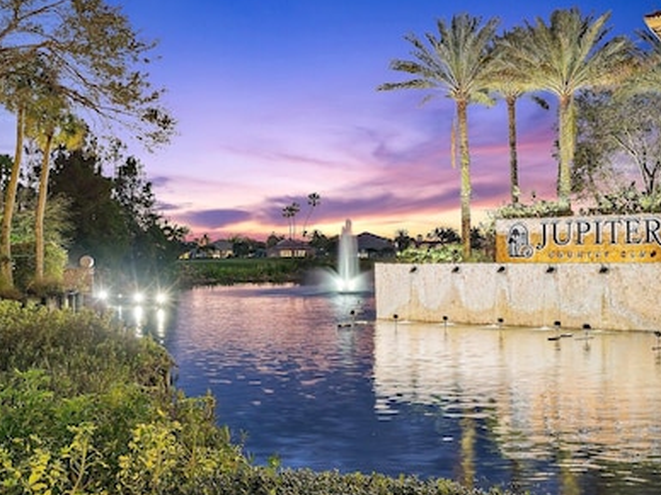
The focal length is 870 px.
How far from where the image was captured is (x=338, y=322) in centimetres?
3700

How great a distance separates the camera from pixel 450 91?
38905 mm

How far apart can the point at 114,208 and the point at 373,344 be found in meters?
54.5

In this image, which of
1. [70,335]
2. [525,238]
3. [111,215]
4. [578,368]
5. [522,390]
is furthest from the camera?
[111,215]

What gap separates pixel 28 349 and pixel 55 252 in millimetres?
39064

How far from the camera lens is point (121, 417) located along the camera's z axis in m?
7.40

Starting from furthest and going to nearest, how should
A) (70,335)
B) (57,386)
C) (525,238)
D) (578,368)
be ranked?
(525,238) → (578,368) → (70,335) → (57,386)

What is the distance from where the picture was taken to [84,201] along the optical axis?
244 ft

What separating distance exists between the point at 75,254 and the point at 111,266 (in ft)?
12.3

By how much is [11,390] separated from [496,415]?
30.8 feet

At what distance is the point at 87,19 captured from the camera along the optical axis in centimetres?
2400

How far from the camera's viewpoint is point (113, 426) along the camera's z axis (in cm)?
726

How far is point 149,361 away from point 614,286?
69.3 ft

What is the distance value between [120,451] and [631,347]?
20996 millimetres

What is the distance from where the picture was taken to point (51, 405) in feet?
24.2

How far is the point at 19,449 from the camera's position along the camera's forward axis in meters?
6.82

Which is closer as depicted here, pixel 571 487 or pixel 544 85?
pixel 571 487

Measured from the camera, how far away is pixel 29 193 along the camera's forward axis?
7222 cm

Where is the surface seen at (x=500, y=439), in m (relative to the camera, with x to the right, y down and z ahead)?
(2.51, 2.85, 12.72)

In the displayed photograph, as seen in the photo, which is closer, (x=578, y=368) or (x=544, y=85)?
(x=578, y=368)

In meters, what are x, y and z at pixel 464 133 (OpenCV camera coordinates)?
(6.00, -5.11, 38.69)

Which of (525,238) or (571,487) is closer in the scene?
(571,487)

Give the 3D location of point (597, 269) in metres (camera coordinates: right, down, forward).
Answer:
(9.61, 0.80, 30.77)
